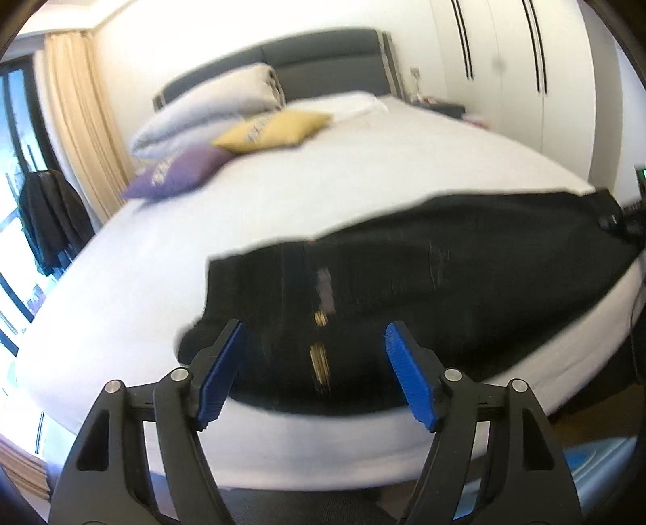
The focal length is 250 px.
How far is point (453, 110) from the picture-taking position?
6.151ft

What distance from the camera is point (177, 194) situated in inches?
37.42

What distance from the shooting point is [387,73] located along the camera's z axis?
5.922 ft

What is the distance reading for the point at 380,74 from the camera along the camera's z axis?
5.884ft

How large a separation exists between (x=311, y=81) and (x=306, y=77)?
6.2 cm

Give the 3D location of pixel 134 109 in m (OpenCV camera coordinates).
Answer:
(-1.944, -1.732, 1.760)

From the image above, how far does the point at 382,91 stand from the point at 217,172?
6.142 ft

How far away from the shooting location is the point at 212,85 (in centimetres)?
131.3

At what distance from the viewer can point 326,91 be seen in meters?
1.851

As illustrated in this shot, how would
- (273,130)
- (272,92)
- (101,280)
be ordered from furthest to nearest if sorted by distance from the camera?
(272,92) > (273,130) > (101,280)

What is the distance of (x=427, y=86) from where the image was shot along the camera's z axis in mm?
2047

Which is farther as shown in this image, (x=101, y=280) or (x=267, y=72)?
(x=267, y=72)

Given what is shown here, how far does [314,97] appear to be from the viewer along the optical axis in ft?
6.140

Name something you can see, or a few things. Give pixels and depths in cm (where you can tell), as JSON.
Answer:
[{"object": "dark headboard", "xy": [323, 69], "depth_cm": 172.3}, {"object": "yellow cushion", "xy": [275, 129], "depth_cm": 102.0}, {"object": "purple cushion", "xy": [178, 174], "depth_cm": 89.8}, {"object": "white bed", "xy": [323, 182]}]

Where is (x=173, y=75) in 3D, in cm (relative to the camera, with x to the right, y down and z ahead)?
(-142.8, -196.9, 166.1)

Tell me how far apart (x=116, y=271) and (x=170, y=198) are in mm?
509

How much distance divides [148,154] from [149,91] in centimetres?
103.9

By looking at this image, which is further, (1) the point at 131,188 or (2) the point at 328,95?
(2) the point at 328,95
